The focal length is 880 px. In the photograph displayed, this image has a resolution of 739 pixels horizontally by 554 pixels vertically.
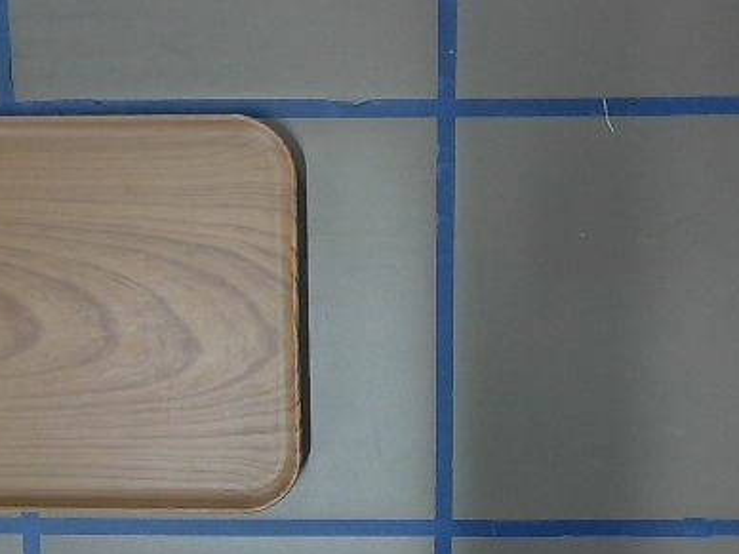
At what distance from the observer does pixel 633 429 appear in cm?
49.5

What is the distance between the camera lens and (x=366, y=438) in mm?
505

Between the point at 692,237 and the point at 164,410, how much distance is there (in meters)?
0.31

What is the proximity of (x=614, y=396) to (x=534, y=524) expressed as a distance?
0.288 feet

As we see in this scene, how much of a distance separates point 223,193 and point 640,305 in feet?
0.79

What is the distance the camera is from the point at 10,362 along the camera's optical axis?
0.51 m

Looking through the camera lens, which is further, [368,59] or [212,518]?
[212,518]

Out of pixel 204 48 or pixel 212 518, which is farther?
pixel 212 518

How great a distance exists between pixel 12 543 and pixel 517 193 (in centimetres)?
35.8

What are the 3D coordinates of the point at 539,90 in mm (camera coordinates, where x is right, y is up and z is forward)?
(92, 101, 476)

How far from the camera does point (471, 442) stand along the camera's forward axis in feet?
1.65

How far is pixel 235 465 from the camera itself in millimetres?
509

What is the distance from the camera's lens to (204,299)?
499 millimetres

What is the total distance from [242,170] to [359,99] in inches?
2.94

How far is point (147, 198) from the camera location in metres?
0.49

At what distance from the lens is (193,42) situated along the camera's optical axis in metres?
0.48

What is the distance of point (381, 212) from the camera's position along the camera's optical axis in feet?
1.60

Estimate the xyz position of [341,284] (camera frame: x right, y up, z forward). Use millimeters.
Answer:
(-15, -4, 495)

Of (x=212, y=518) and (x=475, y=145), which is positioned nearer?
(x=475, y=145)

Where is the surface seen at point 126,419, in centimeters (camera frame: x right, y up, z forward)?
(-13.9, -8.2, 51.0)

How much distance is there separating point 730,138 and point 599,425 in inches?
6.88
